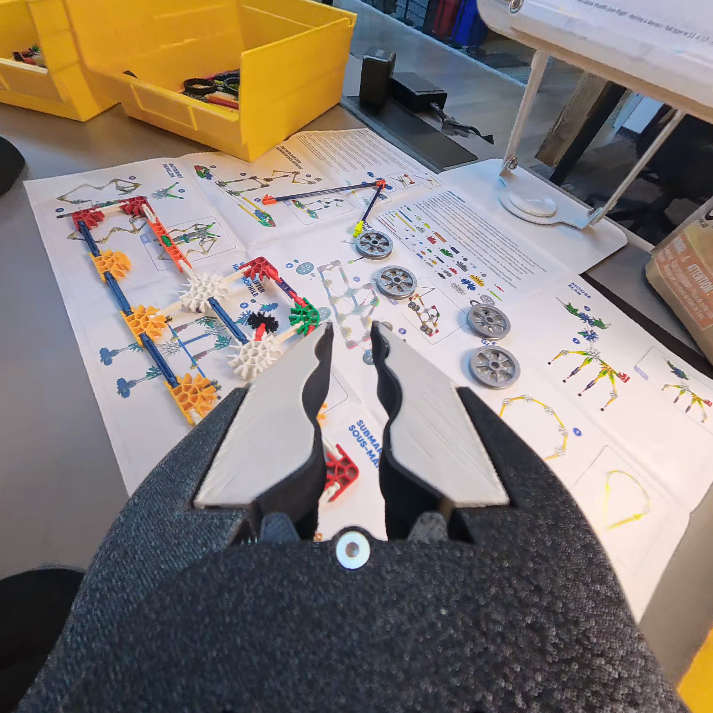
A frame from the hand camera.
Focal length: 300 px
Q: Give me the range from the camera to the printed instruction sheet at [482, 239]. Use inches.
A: 13.5
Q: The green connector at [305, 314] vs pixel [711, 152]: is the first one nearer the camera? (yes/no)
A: yes
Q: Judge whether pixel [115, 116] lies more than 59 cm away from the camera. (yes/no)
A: no
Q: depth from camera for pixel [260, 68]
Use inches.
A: 12.2
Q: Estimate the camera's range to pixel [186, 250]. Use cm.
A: 27.5
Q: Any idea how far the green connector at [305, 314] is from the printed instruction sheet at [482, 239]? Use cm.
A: 23.6
